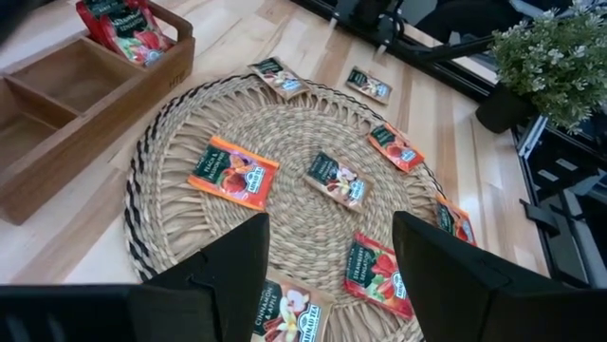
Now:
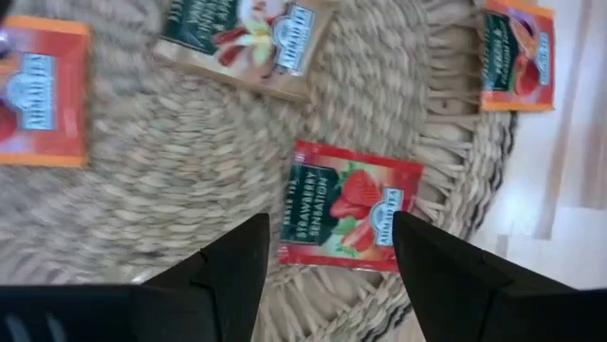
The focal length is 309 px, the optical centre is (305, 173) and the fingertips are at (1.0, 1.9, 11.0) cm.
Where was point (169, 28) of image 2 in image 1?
[309, 172]
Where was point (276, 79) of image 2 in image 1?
[349, 202]
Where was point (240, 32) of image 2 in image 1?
[337, 181]
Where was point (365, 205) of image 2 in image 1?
[388, 271]
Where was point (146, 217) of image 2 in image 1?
[278, 245]
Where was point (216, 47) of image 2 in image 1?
[327, 183]
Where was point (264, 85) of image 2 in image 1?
[344, 203]
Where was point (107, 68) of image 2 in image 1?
[280, 180]
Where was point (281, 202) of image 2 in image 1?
[345, 259]
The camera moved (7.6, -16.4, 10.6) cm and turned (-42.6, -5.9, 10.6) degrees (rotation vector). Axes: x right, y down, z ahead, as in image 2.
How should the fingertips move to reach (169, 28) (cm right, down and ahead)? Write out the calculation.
Same point in image 1: (309, 172)
Lens distortion: small
With the camera's turn undone = (309, 172) rotated by (42.6, 5.9, -10.6) degrees = (322, -118)
Parallax in x = 322 - 169 = 153 px
Pixels from centre = 322 - 305 = 17 px
Depth = (focal length · move right - pixels from centre · move ahead) / parallax = (309 · 7.6 - 17 · 10.6) / 153 = (2348.4 - 180.2) / 153 = 2168.2 / 153 = 14.2 cm
Right of the camera = (x - centre x) · depth / focal length = (169 - 305) · 14.2 / 309 = -6.2 cm
Down from the camera = (y - centre y) · depth / focal length = (28 - 173) · 14.2 / 309 = -6.7 cm
Offset = (right, down, depth) - fingertips = (-6.2, -6.7, 14.2) - (1.0, 1.9, 11.0) = (-7.2, -8.6, 3.2) cm
Between the fingers? no
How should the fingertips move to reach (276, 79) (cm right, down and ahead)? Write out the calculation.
Same point in image 1: (349, 202)
Lens distortion: small
With the camera's turn undone = (349, 202) rotated by (42.6, 5.9, -10.6) degrees = (380, -80)
Parallax in y = -80 - 79 = -159 px
Pixels from centre = -80 - 173 = -253 px
Depth = (focal length · move down - pixels from centre · move ahead) / parallax = (309 · (-16.4) - (-253) · 10.6) / (-159) = (-5067.6 - (-2681.8)) / (-159) = -2385.8 / (-159) = 15.0 cm
Right of the camera = (x - centre x) · depth / focal length = (276 - 305) · 15.0 / 309 = -1.4 cm
Down from the camera = (y - centre y) · depth / focal length = (79 - 173) · 15.0 / 309 = -4.6 cm
Offset = (right, down, depth) - fingertips = (-1.4, -4.6, 15.0) - (1.0, 1.9, 11.0) = (-2.4, -6.5, 4.0) cm
Between the fingers? no
